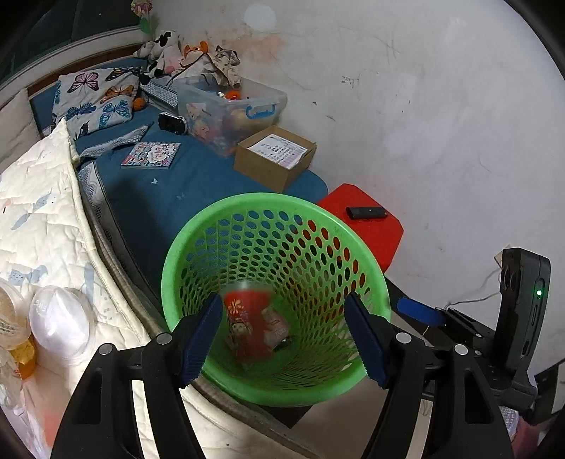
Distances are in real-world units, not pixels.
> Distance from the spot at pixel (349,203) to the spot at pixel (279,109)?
48.8 cm
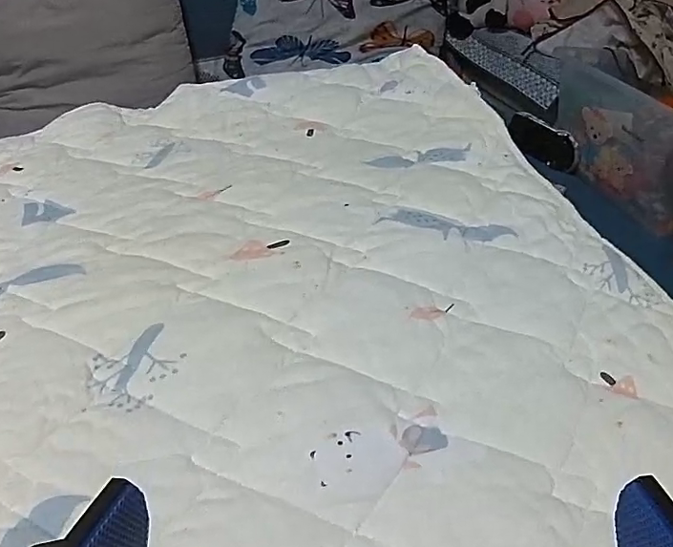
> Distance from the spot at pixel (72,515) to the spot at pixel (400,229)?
25.9 cm
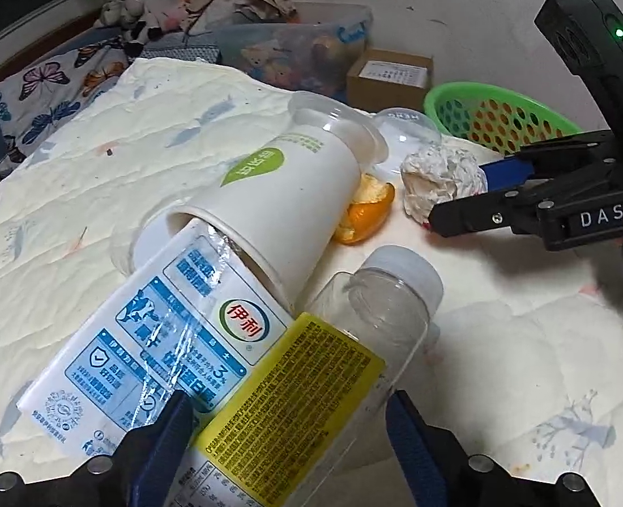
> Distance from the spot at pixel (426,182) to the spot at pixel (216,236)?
11.7 cm
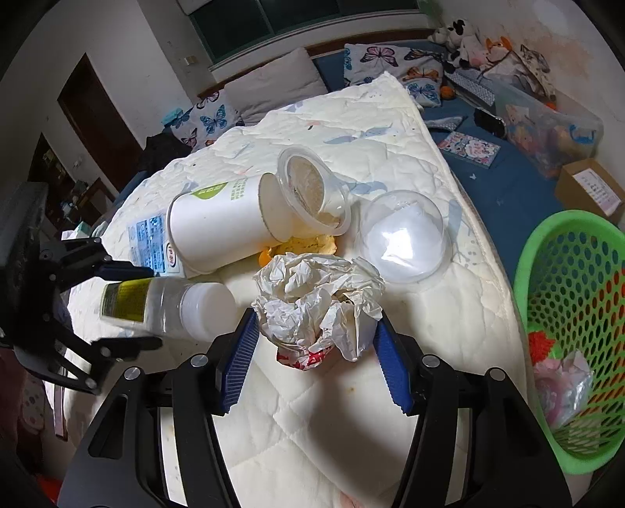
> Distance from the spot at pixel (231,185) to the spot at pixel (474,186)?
66.9 cm
